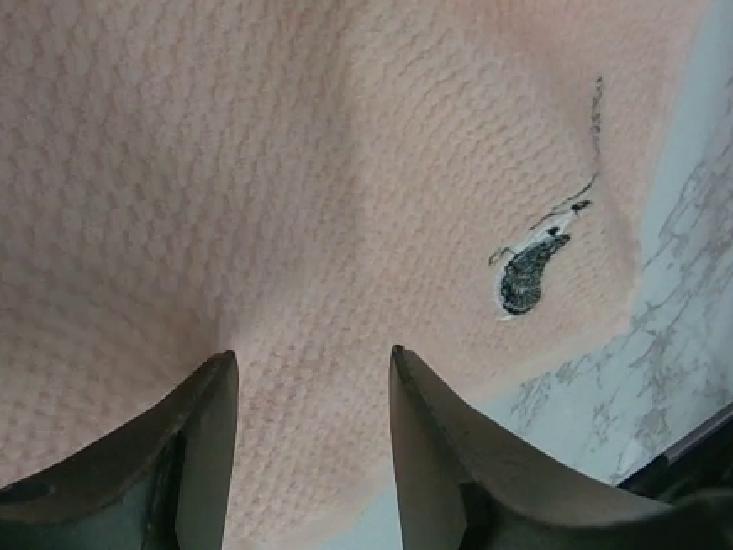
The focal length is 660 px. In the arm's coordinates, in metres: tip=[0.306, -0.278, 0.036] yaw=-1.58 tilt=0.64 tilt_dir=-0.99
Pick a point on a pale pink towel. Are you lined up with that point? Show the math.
Pale pink towel: at (108, 130)
Where the gripper would land if lowered vertically: (265, 321)
Gap right in the image ≈ -0.032 m
Gap up in the image ≈ 0.055 m
Image right, in the arm's axes = (cos(yaw), sin(yaw)) = (cos(-1.58), sin(-1.58)) = (-0.009, -1.000)
Image up, in the arm's axes = (-sin(yaw), cos(yaw)) = (1.000, -0.009)
Move = gap right × image right + gap up × image up = -0.032 × (-0.009, -1.000) + 0.055 × (1.000, -0.009) = (0.055, 0.032) m
Goal = tip + move = (0.306, -0.278) + (0.055, 0.032) = (0.361, -0.246) m
Length of the move = √(0.055² + 0.032²) = 0.064 m
Lined up (within 0.02 m)? 0.064 ≥ 0.02, so no
